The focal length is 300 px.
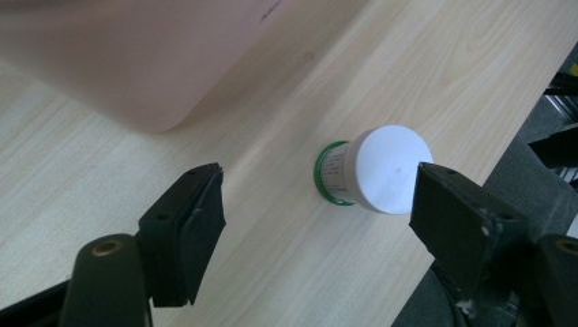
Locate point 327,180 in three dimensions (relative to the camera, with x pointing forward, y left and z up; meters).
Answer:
(0.163, -0.021, -0.009)

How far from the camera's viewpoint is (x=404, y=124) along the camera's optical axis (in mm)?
198

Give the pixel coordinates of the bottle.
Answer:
(378, 169)

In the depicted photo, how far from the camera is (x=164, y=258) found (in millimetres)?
67

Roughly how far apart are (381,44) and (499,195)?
0.214 metres

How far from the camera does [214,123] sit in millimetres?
164

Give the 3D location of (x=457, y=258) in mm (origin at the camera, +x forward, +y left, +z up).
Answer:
(77, -44, -25)

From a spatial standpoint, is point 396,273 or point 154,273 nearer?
point 154,273

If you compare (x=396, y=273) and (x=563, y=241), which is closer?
(x=563, y=241)

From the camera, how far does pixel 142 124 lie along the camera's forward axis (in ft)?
0.437

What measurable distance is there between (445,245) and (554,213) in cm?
32.2

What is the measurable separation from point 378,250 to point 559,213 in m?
0.256

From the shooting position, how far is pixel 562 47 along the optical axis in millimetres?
243

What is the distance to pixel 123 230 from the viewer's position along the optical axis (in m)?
0.148

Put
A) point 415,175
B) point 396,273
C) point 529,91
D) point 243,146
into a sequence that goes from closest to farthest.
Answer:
point 415,175, point 243,146, point 396,273, point 529,91

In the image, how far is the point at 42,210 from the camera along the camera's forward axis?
13.9 centimetres

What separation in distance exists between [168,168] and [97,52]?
0.092 m

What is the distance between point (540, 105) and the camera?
1.143m
